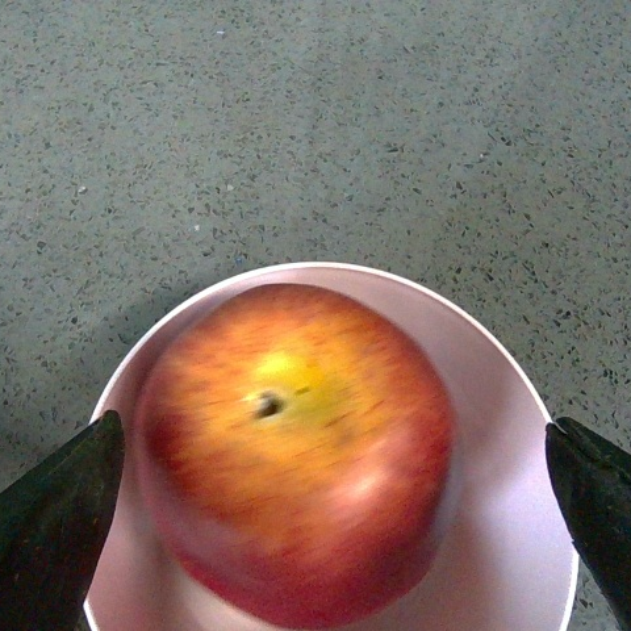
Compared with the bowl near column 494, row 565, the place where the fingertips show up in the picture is higher.
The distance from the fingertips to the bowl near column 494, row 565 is 5.3 cm.
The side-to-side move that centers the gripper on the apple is 0.7 cm left.
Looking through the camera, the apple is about 9.5 cm away.
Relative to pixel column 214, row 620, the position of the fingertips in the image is higher.
